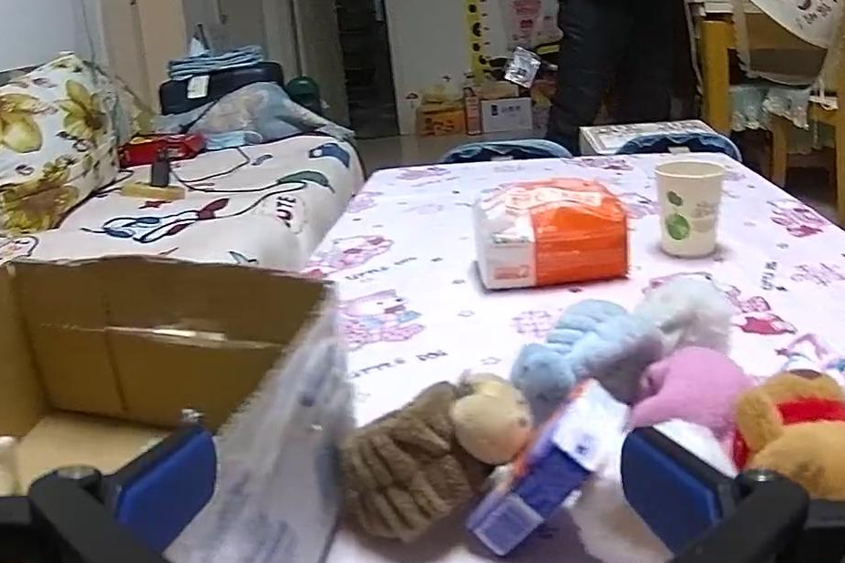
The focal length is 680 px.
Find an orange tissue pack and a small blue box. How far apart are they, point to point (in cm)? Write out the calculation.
Orange tissue pack: at (553, 233), depth ≈ 51.2 cm
Small blue box: at (540, 479), depth ≈ 23.6 cm
Offset in the image plane ≈ 12.0 cm
Depth offset = 51.2 − 23.6 = 27.6 cm
Total distance = √(offset in the image plane² + depth offset²) = √(12.0² + 27.6²) = 30.1 cm
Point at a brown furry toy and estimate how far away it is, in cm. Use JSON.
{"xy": [417, 470], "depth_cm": 26.0}
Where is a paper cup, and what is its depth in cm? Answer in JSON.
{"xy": [687, 208], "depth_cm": 54.1}
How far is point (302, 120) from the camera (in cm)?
183.8
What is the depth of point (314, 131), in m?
1.843
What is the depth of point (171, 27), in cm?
271.8
